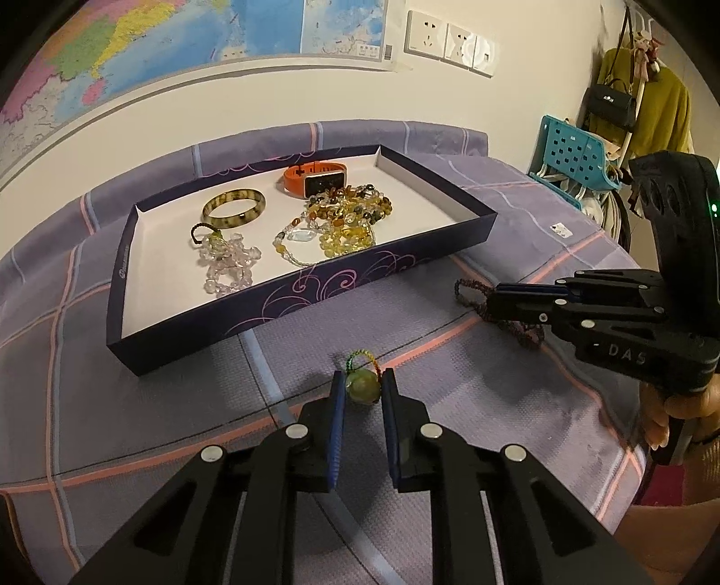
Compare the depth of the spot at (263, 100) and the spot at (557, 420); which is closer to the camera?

spot at (557, 420)

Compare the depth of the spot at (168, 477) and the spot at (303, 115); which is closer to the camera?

spot at (168, 477)

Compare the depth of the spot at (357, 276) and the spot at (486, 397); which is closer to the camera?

spot at (486, 397)

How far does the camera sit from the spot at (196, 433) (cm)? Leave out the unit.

10.8

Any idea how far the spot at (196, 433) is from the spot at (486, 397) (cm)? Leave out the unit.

15.3

